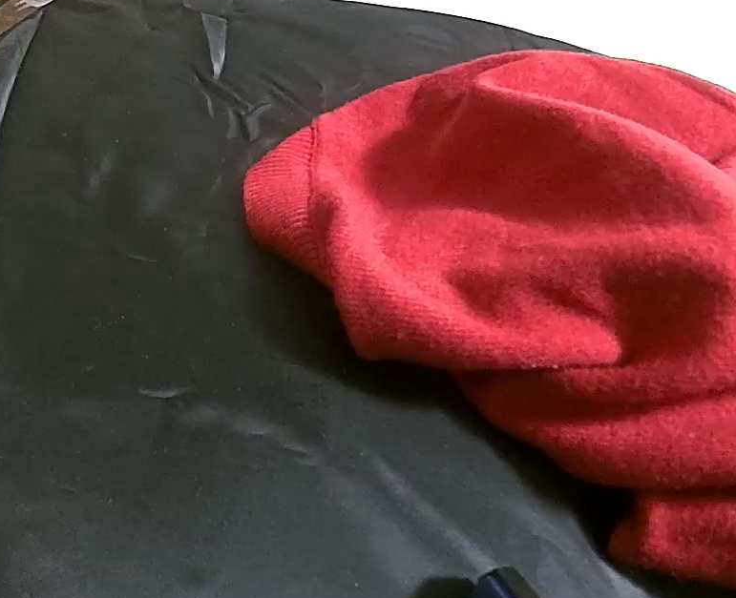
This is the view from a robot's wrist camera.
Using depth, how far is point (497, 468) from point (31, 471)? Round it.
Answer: approximately 5 inches
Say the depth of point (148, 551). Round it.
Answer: approximately 4 inches
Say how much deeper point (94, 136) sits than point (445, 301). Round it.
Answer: approximately 3 inches
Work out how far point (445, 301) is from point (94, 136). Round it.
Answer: approximately 6 inches
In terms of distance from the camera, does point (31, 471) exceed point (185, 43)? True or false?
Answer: false
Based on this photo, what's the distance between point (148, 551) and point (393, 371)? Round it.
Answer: approximately 3 inches
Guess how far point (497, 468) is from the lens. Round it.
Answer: approximately 6 inches
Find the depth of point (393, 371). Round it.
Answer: approximately 6 inches
